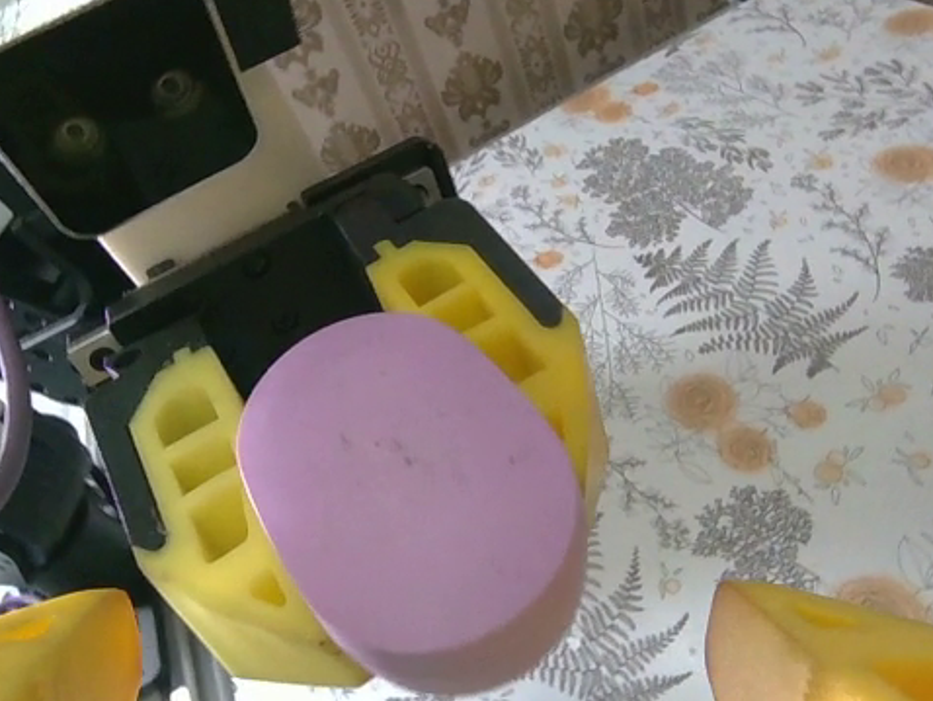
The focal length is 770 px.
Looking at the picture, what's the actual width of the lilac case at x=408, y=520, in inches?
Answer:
1.6 in
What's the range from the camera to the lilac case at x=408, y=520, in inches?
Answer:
4.1 in
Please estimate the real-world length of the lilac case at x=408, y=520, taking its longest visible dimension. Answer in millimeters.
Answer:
60 mm
